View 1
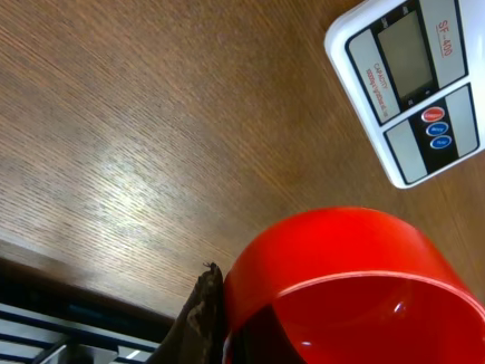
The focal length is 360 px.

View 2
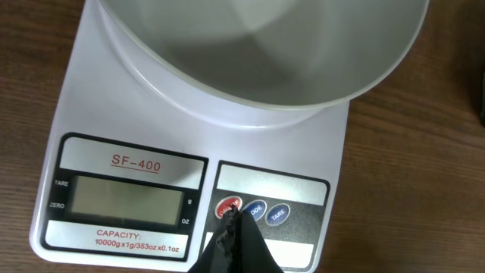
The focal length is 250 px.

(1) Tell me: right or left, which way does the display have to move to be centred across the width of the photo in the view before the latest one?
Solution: left
